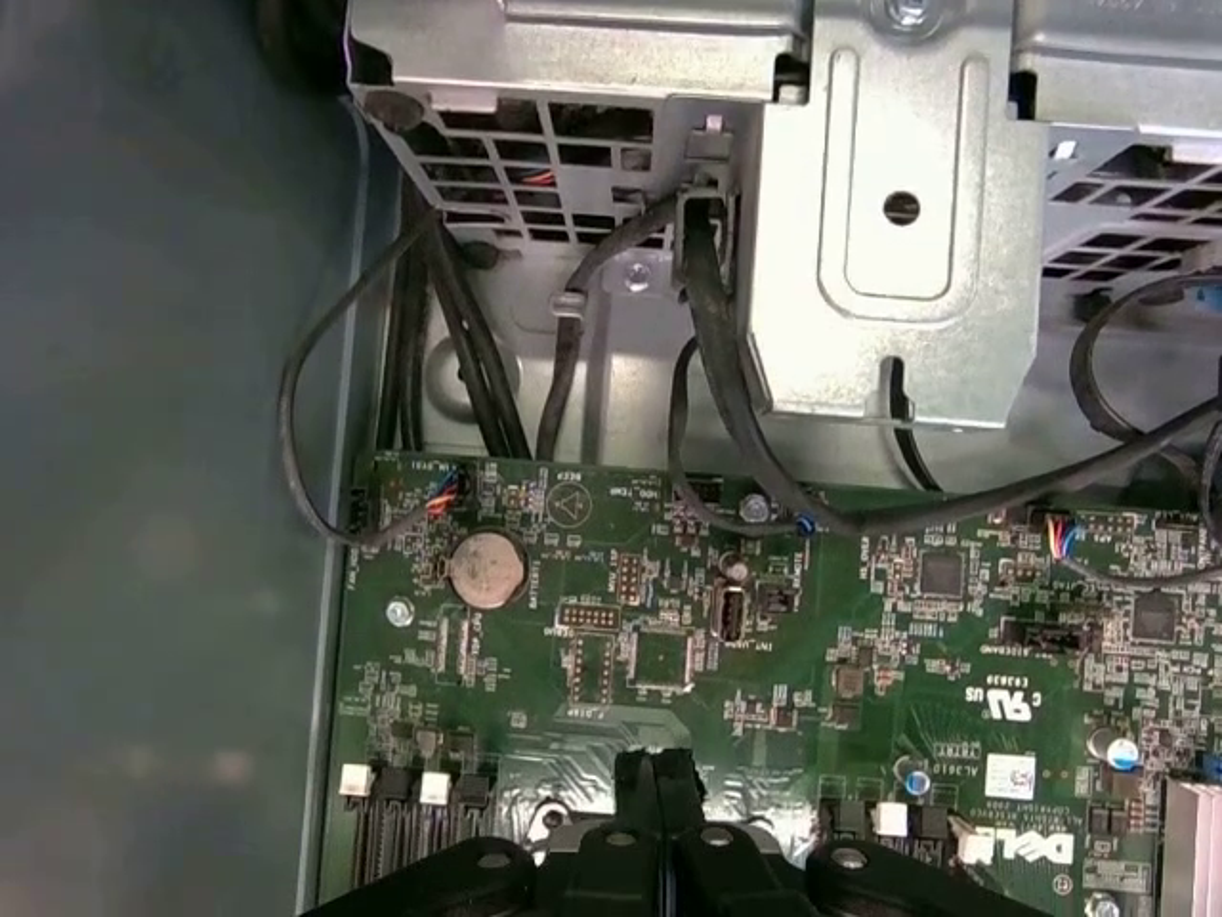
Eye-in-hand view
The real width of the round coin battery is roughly 20 millimeters.
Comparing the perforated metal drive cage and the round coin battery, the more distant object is the round coin battery.
